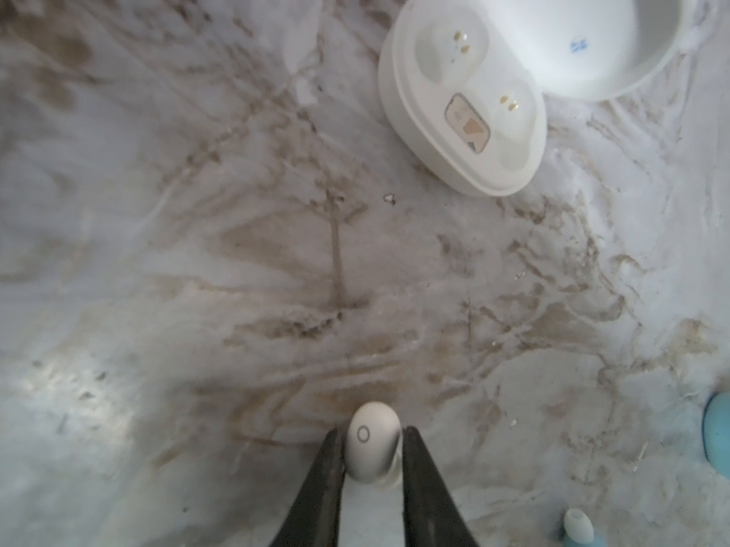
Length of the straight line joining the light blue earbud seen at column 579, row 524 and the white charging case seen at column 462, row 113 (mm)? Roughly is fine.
179 mm or so.
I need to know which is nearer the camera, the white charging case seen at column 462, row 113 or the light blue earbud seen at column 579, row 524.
The white charging case is closer to the camera.
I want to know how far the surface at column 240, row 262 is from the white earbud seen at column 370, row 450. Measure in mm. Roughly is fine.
Best guess: 63 mm.
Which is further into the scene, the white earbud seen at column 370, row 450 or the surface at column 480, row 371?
Looks like the surface at column 480, row 371.
